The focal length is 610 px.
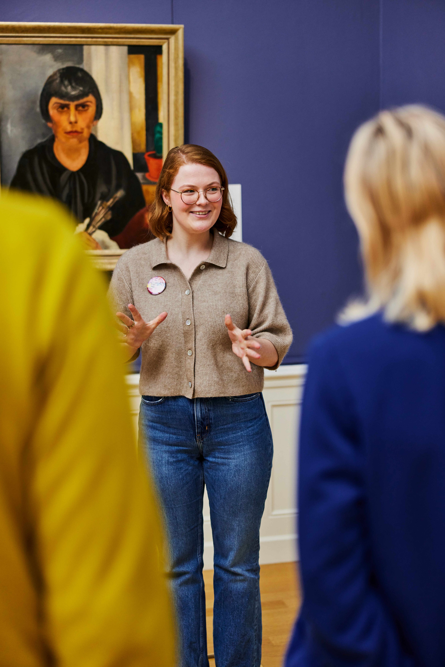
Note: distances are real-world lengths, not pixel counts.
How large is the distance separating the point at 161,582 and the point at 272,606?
274 centimetres

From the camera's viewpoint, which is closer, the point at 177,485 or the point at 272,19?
the point at 177,485

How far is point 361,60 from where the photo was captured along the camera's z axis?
337cm

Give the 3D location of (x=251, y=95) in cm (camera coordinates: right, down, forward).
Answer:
(15, -126, 325)

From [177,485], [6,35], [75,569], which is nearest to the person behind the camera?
[75,569]

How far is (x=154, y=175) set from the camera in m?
3.10

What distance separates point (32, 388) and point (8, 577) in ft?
0.45

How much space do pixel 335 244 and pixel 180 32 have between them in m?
1.36

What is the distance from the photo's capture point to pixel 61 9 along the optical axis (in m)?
3.01

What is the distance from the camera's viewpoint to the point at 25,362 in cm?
40

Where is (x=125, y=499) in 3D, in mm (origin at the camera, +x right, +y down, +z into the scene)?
(-69, 118, 435)

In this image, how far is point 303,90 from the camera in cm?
331

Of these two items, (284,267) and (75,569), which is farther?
(284,267)

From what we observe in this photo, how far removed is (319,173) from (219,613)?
231 cm

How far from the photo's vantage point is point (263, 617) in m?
2.82

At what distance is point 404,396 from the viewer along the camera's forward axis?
0.84 m

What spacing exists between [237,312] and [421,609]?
132 centimetres

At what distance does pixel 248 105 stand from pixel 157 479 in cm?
212

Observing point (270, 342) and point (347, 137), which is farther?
point (347, 137)

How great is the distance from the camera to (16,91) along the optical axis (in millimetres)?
2949

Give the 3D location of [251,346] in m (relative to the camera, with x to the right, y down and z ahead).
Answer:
(0.09, 0.04, 1.96)

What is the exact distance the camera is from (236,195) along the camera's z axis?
3264mm

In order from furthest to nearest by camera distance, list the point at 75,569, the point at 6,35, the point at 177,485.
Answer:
1. the point at 6,35
2. the point at 177,485
3. the point at 75,569
